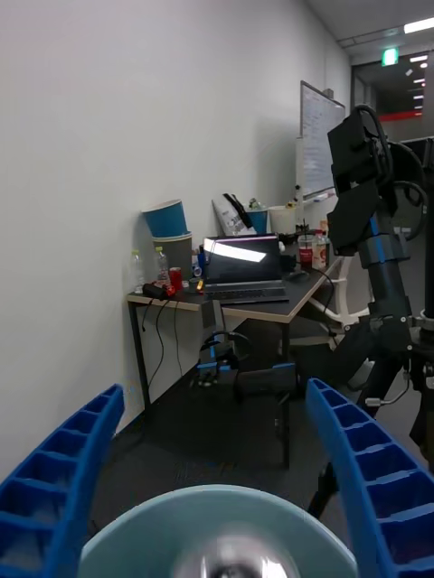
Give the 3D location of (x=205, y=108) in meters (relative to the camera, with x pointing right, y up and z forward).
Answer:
(-0.045, 1.097, 2.115)

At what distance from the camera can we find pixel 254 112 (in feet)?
8.84

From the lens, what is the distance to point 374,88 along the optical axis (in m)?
5.62

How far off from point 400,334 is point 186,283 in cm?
143.1

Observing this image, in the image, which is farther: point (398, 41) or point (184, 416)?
point (398, 41)

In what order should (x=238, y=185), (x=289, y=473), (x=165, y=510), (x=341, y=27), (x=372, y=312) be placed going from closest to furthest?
1. (x=165, y=510)
2. (x=372, y=312)
3. (x=289, y=473)
4. (x=238, y=185)
5. (x=341, y=27)

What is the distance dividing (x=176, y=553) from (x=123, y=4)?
76.19 inches

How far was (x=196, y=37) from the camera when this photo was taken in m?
1.98

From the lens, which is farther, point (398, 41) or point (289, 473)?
point (398, 41)

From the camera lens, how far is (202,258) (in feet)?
6.00

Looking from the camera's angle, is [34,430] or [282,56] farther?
[282,56]

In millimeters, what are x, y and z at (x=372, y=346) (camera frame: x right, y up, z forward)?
(152, -52, 337)

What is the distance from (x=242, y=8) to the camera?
7.891 ft

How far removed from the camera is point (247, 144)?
8.652 feet

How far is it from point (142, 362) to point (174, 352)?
11.08 inches

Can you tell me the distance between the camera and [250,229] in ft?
7.97

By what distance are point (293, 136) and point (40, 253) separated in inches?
116.90

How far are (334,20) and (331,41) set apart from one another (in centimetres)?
32.1

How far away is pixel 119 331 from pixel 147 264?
0.37 m

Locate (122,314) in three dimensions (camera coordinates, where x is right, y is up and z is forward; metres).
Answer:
(-0.426, -0.108, 1.672)

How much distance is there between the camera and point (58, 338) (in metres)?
1.38

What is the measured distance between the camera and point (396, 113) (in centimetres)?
563.1

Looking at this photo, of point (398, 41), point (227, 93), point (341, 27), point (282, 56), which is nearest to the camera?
point (227, 93)
